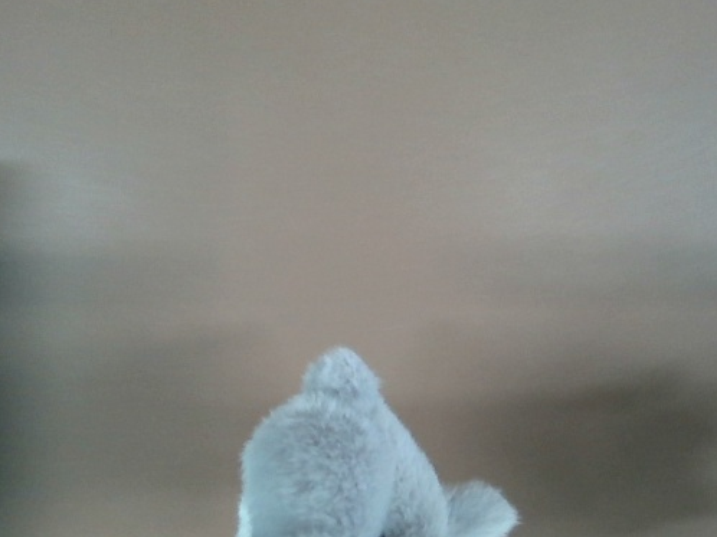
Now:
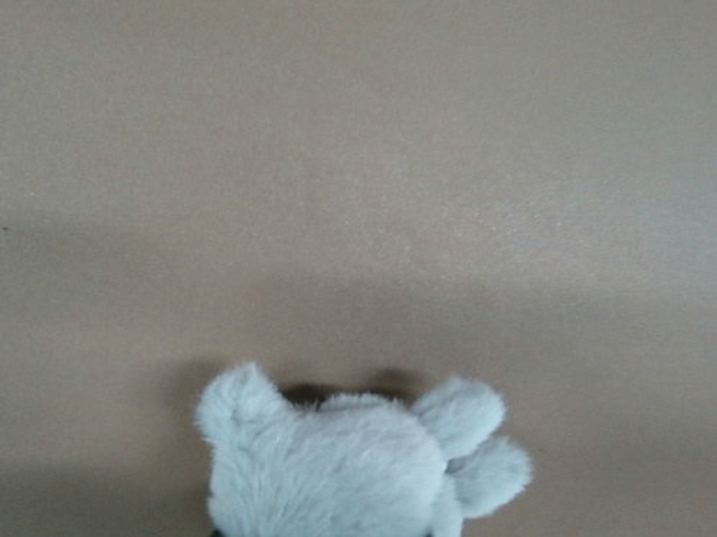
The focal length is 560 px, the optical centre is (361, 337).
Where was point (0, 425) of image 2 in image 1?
[430, 382]
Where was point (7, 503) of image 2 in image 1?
[434, 419]
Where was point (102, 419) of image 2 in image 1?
[475, 376]
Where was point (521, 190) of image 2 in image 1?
[689, 232]
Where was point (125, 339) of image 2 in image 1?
[484, 337]
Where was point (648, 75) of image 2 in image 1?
out of view
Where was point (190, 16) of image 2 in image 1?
[508, 179]
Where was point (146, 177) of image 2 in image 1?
[491, 259]
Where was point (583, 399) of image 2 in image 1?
out of view
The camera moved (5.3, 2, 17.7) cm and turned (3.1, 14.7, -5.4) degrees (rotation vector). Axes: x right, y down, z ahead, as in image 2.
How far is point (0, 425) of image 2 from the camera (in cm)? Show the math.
Same point in image 1: (430, 382)
Lens distortion: small
With the camera's turn undone = (430, 382) rotated by (-3.1, -14.7, 5.4) degrees = (280, 412)
Parallax in x = 280 - 0 = 280 px
Pixels from centre = 280 - 361 = -81 px
Depth = (focal length * move right - pixels from centre * move ahead) / parallax = (560 * 5.3 - (-81) * 17.7) / 280 = (2968 - (-1433.7)) / 280 = 4401.7 / 280 = 15.7 cm
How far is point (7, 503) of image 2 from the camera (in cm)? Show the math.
Same point in image 1: (434, 419)
Lens distortion: small
With the camera's turn undone = (434, 419) rotated by (-3.1, -14.7, 5.4) degrees = (280, 450)
Parallax in x = 280 - 7 = 273 px
Pixels from centre = 280 - 361 = -81 px
Depth = (focal length * move right - pixels from centre * move ahead) / parallax = (560 * 5.3 - (-81) * 17.7) / 273 = (2968 - (-1433.7)) / 273 = 4401.7 / 273 = 16.1 cm
